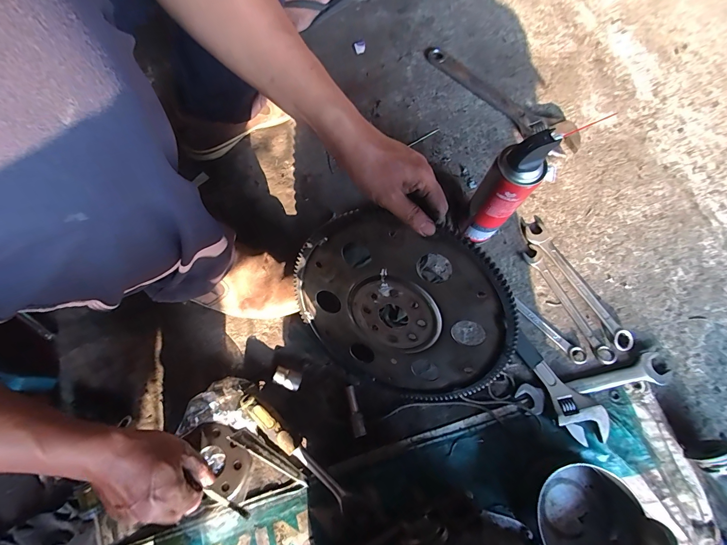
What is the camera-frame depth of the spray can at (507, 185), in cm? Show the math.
Edges: (557, 132), (464, 235)
Physical size parallel to the image plane ≈ 19.7 cm
Apparent size = √((557 - 464)² + (235 - 132)²) = 139 px
Focal length ≈ 330 px
Depth = focal length · physical size / apparent size = 330 · 19.7 / 139 = 46.8 cm
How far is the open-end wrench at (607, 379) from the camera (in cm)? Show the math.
Edges: (562, 386), (667, 373)
Physical size parallel to the image plane ≈ 16.9 cm
Apparent size = √((667 - 562)² + (386 - 373)²) = 106 px
Depth = focal length · physical size / apparent size = 330 · 16.9 / 106 = 52.6 cm
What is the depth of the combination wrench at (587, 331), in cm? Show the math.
Edges: (520, 252), (616, 362)
Physical size parallel to the image plane ≈ 24.8 cm
Apparent size = √((616 - 520)² + (362 - 252)²) = 146 px
Depth = focal length · physical size / apparent size = 330 · 24.8 / 146 = 56.1 cm
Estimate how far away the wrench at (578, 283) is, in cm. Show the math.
Edges: (523, 221), (628, 351)
Physical size parallel to the image plane ≈ 28.8 cm
Apparent size = √((628 - 523)² + (351 - 221)²) = 167 px
Depth = focal length · physical size / apparent size = 330 · 28.8 / 167 = 56.9 cm
